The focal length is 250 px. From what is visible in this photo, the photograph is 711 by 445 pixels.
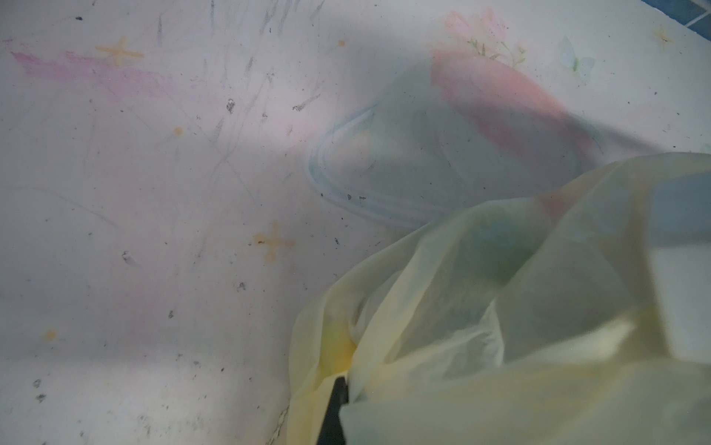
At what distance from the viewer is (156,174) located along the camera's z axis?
0.141 meters

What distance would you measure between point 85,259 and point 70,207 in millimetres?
27

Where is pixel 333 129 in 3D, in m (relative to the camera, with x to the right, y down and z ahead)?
(-0.010, -0.070, 0.171)

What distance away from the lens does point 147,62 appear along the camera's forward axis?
5.78 inches

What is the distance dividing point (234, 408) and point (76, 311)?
92 millimetres

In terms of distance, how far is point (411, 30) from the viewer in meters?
0.197

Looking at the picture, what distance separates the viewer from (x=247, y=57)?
16.2 centimetres

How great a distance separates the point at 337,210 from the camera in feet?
0.536

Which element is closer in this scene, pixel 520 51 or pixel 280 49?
pixel 280 49

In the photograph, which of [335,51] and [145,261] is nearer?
[145,261]

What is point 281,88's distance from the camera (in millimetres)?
165

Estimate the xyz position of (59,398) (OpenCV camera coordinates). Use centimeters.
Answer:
(-13.8, 7.0, 11.9)

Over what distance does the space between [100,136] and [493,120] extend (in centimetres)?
26.7

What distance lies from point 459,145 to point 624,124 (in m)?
0.198

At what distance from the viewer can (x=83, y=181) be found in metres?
0.132

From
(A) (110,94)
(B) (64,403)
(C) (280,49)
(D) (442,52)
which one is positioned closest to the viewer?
(B) (64,403)

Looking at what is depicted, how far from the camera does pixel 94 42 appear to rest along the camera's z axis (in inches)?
5.56

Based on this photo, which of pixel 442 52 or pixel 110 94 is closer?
pixel 110 94

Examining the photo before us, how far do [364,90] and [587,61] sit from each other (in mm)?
240

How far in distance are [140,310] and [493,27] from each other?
0.328 meters

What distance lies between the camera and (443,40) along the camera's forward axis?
0.204 meters

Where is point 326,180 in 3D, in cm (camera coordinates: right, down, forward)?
(-1.4, -3.6, 16.4)

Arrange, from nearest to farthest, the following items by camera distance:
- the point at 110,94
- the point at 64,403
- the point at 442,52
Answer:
the point at 64,403 < the point at 110,94 < the point at 442,52
